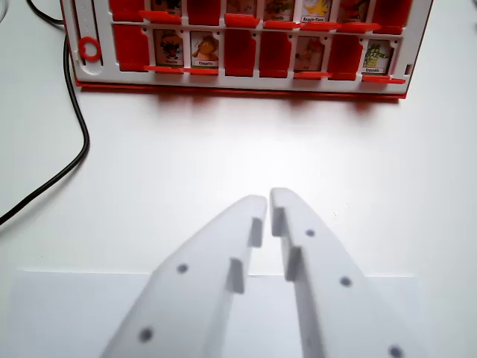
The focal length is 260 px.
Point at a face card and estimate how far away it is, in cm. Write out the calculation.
Location: (171, 49)
Edge pixels: (155, 48), (182, 48)
Span in pixels = 182 - 155 = 27 px
Physical span ≈ 2.5 cm
Distance from the camera = focal length · physical span / span in pixels = 260 · 2.5 / 27 = 24.1 cm
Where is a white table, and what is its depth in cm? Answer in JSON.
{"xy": [223, 149], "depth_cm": 23.0}
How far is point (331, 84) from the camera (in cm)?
24.2
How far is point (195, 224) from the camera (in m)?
0.206
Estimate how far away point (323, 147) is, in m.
0.234
